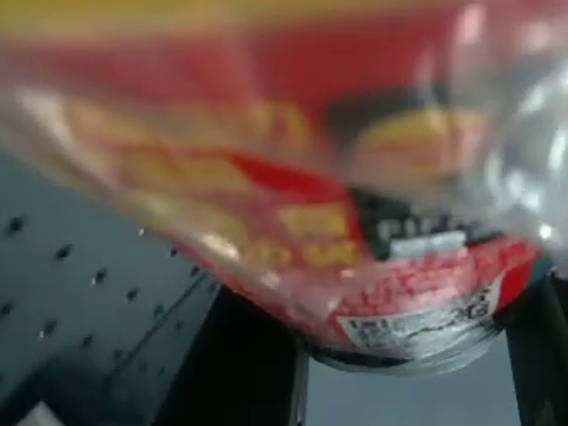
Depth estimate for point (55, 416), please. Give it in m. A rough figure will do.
About 0.22 m.
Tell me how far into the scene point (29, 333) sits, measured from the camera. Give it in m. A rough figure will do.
About 0.22 m.
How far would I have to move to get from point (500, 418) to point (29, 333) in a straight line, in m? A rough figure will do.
About 0.22 m.
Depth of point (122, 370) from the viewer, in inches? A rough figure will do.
About 11 in.
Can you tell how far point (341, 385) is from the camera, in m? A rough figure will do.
About 0.29 m.
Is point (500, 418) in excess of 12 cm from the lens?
Yes.
